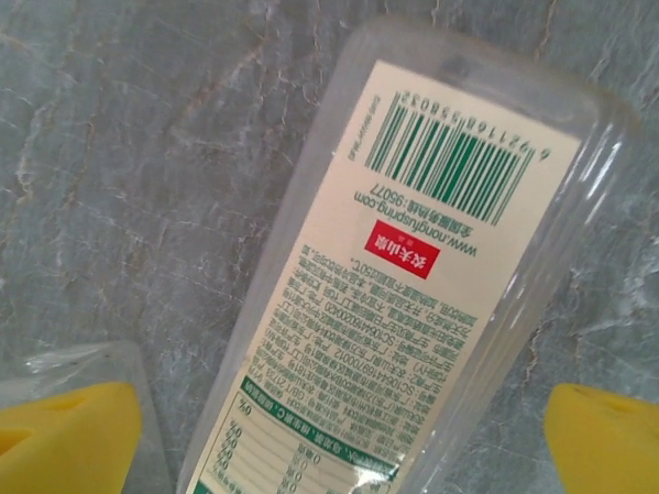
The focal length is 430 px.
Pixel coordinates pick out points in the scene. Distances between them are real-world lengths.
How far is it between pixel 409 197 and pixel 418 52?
0.03 metres

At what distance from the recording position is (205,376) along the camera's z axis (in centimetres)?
17.3

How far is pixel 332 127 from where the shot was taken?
0.267 feet

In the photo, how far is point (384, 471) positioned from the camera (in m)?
0.09

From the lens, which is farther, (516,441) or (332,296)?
(516,441)

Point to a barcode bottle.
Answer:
(424, 267)

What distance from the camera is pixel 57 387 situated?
19.9 centimetres

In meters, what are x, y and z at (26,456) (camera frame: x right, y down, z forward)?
(-0.044, 0.030, 0.064)

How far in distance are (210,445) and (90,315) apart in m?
0.12

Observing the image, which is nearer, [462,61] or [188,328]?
[462,61]

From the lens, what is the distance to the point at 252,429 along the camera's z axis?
0.304ft

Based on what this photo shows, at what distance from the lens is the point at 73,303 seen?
7.56 inches

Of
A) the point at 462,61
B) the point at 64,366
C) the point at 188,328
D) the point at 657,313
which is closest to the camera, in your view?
the point at 462,61

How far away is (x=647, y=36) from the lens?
4.62 inches

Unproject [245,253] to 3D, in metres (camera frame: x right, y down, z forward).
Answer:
(-0.031, 0.002, 0.163)

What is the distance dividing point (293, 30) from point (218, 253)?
86mm

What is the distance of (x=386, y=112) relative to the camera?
0.246 feet

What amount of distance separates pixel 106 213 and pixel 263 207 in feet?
0.24
